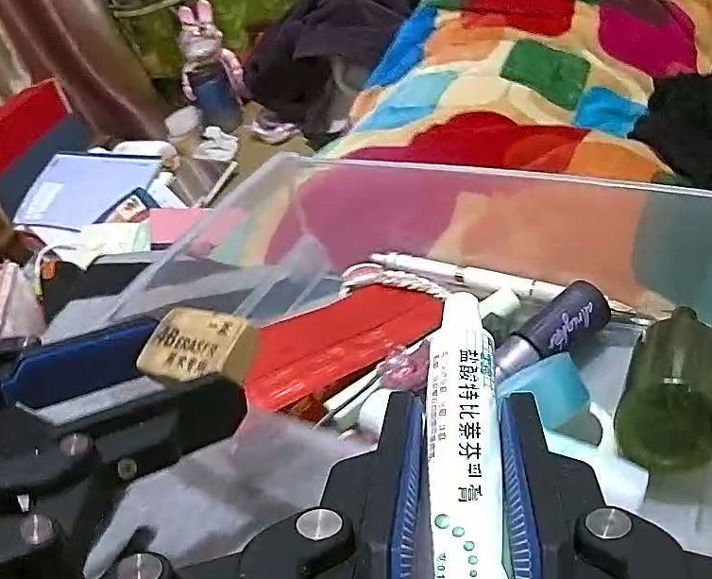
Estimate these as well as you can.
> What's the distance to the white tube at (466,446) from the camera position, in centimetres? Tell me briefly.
10.7 cm.
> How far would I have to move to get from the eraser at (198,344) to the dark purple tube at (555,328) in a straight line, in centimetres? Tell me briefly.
15.0 cm
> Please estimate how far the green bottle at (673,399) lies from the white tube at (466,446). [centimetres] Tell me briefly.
It's about 10.1 cm.
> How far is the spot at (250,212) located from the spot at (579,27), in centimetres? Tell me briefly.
Best guess: 55.4 cm.
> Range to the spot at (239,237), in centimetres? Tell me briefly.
Roughly 30.8 cm from the viewpoint.
